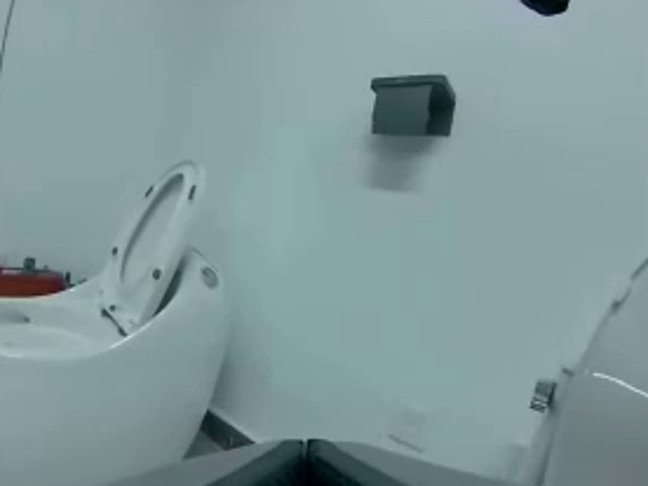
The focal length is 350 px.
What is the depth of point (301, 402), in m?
0.974
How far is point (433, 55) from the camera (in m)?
0.841
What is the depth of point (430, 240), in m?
0.813
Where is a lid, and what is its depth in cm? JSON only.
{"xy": [135, 301], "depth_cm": 76.1}
